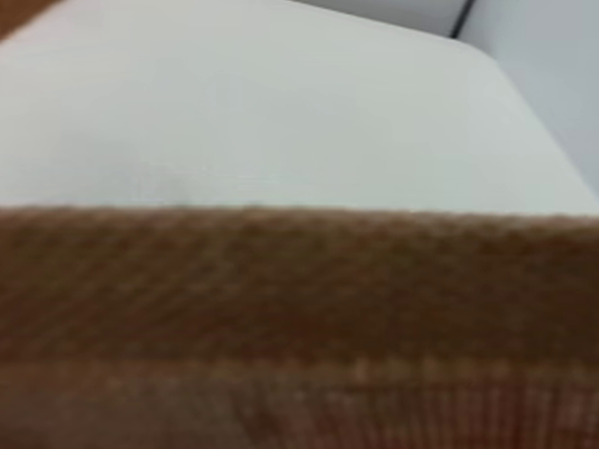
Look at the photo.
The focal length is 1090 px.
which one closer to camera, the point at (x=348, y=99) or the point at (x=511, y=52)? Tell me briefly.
the point at (x=348, y=99)

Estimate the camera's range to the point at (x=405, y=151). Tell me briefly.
The point at (x=405, y=151) sits about 59.6 cm away.

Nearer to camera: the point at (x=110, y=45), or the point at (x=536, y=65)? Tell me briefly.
The point at (x=110, y=45), I think.

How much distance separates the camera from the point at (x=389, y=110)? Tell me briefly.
63.6 cm from the camera.

